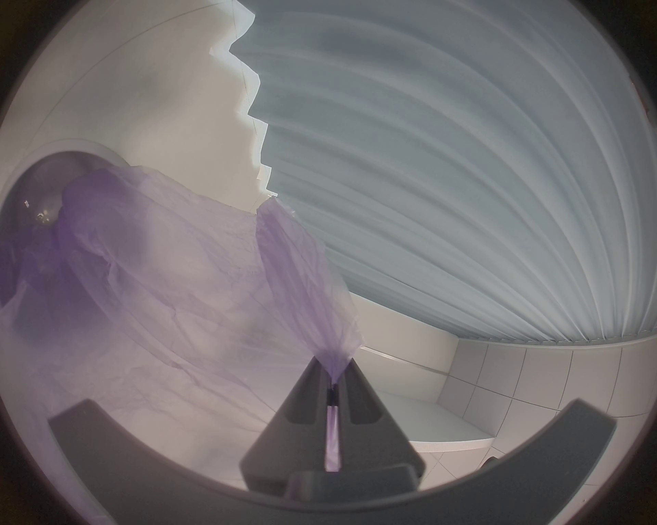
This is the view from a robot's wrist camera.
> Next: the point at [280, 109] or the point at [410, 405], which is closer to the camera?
The point at [280, 109]
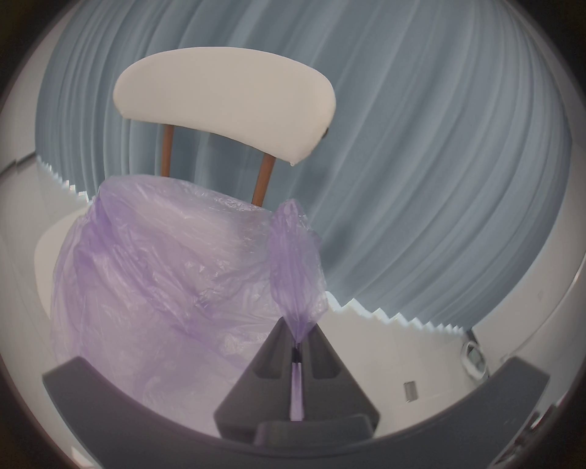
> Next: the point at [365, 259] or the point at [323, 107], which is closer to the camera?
The point at [323, 107]
